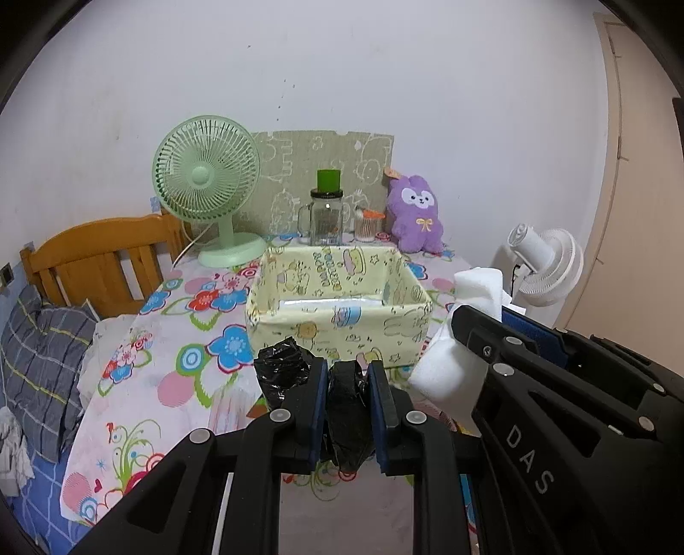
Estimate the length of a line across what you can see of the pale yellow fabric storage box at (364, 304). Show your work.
True size ~ 19.4 cm
Opposite edges: (249, 294), (431, 311)
Size in the image = sqrt((431 - 249)**2 + (311 - 294)**2) = 183 px
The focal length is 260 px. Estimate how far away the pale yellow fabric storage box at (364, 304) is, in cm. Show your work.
Distance = focal length * true size / size in the image = 260 * 19.4 / 183 = 27.6 cm
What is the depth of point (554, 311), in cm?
106.1
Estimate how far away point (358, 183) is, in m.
0.654
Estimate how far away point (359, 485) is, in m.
0.194
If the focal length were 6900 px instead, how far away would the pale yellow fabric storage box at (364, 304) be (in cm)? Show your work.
Distance = focal length * true size / size in the image = 6900 * 19.4 / 183 = 731.5 cm
